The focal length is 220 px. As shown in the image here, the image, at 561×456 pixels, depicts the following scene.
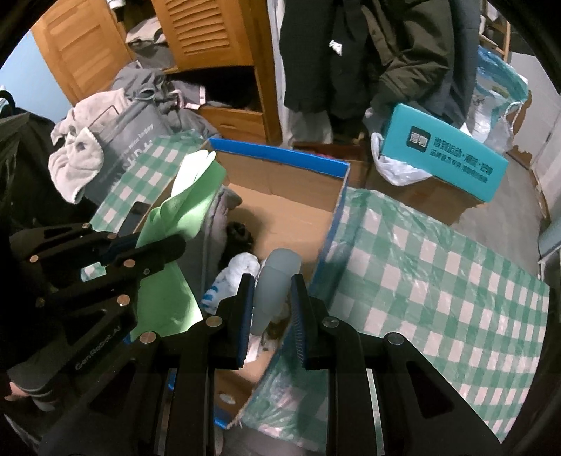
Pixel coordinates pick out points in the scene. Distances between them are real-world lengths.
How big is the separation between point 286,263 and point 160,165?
0.483 metres

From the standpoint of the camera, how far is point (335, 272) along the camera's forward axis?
0.929 ft

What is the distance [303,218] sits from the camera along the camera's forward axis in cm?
34.0

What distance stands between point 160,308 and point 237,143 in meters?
0.242

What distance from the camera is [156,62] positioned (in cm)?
70.5

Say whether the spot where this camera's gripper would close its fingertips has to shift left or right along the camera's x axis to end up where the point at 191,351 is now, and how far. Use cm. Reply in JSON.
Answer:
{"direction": "left", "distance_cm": 2.7}

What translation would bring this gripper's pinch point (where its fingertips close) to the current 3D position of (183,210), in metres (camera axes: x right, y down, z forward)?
(-0.063, -0.048, 0.014)

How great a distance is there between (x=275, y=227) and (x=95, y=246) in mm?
266

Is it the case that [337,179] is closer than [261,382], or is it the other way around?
[261,382]

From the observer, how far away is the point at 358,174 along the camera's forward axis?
0.670 m

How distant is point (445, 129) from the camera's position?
0.318 meters

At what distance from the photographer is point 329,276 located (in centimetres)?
28.3

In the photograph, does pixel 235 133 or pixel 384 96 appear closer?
pixel 384 96

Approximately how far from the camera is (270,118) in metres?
0.766

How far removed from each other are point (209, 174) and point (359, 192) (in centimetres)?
26.3

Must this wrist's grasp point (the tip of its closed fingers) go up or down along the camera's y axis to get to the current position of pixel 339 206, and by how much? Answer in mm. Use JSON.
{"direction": "up", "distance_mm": 59}

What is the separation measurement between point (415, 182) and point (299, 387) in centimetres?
52.4

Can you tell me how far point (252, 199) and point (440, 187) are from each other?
473 mm

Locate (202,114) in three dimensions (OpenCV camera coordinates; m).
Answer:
(-0.318, -0.518, 0.869)

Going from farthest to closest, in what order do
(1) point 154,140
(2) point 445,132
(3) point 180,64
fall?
(3) point 180,64 > (1) point 154,140 > (2) point 445,132

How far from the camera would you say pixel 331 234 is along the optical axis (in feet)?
0.777

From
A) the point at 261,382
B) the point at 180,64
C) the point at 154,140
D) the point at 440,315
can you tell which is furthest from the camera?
the point at 180,64

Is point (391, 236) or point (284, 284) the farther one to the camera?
point (391, 236)

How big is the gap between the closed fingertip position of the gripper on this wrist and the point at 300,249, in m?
0.193

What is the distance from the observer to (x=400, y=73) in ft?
0.994

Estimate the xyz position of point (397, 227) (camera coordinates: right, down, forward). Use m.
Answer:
(0.199, 0.000, 0.300)

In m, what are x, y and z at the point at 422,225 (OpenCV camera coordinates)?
(0.246, -0.003, 0.292)
